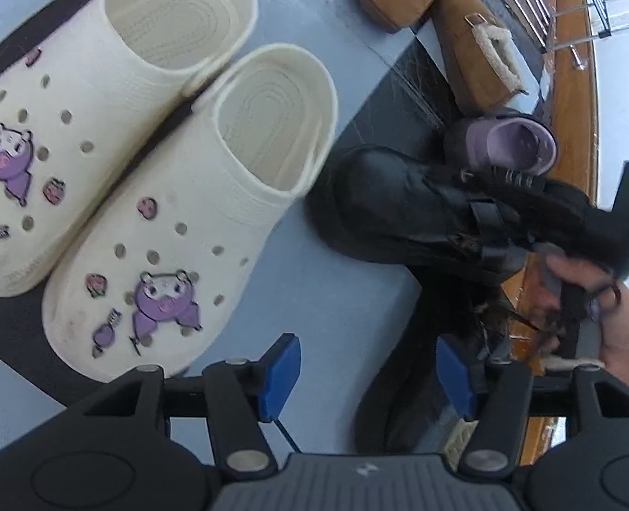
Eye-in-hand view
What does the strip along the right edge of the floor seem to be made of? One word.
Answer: Wood
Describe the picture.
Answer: A wrist or gripper camera looks down at cream clogs with purple character charms, black shoes, a lilac shoe and brown fleece-trimmed footwear on a grey and black floor, with a hand holding a black device at the right.
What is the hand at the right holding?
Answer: A black gripper-like device
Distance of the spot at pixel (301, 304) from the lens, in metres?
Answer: roughly 0.341 meters
